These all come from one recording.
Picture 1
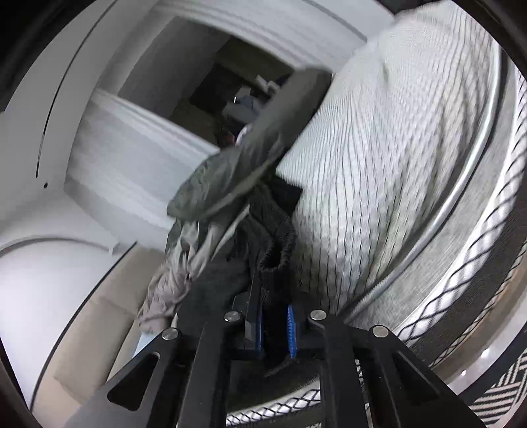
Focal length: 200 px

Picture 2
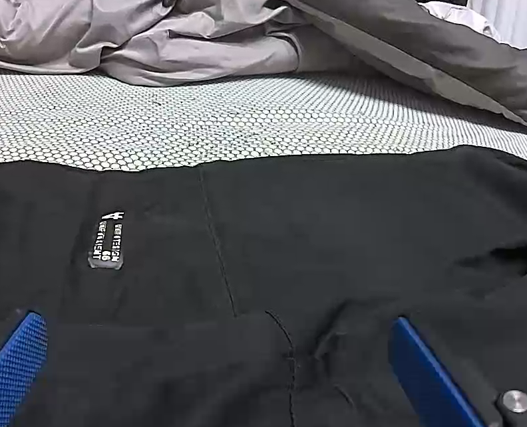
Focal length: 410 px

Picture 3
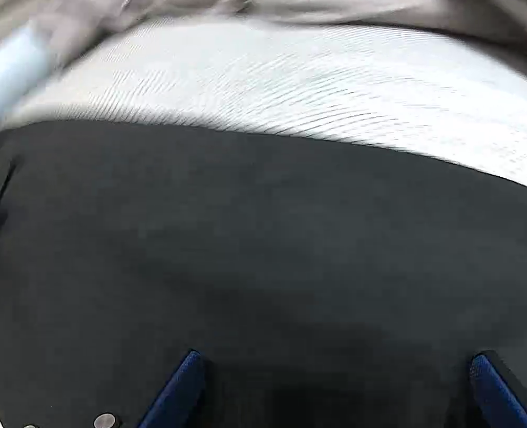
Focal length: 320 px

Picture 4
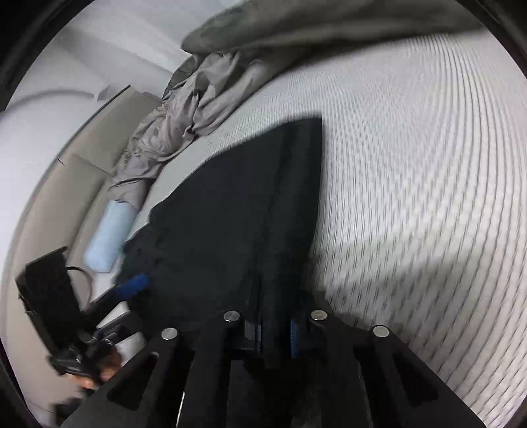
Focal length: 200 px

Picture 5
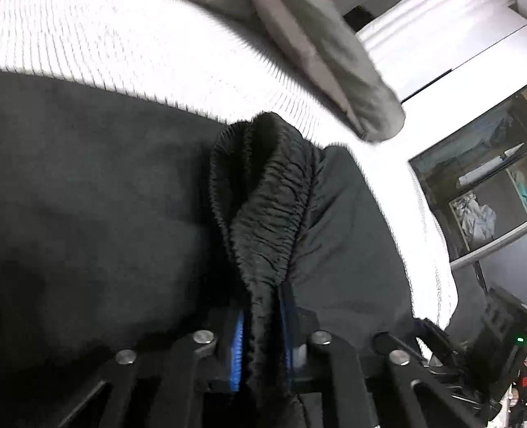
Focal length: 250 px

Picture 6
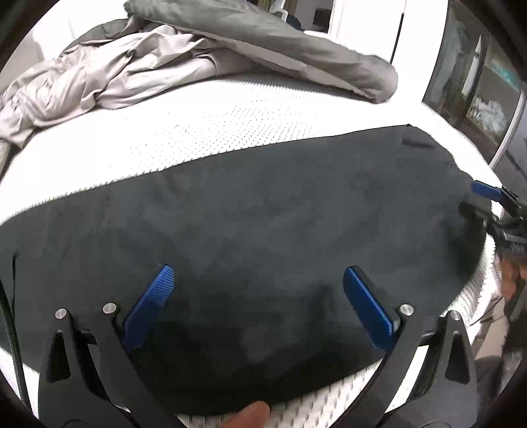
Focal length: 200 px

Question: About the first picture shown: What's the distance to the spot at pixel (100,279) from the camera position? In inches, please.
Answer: Looks like 51.0 in.

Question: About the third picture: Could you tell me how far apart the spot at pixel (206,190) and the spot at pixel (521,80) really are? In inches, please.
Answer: About 14.4 in.

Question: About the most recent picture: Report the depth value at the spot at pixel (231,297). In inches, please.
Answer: Roughly 5.4 in from the viewpoint.

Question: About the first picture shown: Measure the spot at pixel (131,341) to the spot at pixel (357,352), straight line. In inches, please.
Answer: Roughly 64.9 in.

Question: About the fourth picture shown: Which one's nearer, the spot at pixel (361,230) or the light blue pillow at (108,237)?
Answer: Pretty sure it's the spot at pixel (361,230).

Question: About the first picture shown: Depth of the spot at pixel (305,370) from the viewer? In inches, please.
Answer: The depth is 5.5 in.

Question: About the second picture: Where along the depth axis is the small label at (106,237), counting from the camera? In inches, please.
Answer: 11.3 in.

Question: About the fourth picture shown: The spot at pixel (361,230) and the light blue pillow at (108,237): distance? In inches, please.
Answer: Estimated: 36.7 in.

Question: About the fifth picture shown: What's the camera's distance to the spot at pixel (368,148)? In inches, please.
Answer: About 26.0 in.

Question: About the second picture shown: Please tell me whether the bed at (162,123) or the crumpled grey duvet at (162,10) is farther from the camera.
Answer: Looks like the crumpled grey duvet.

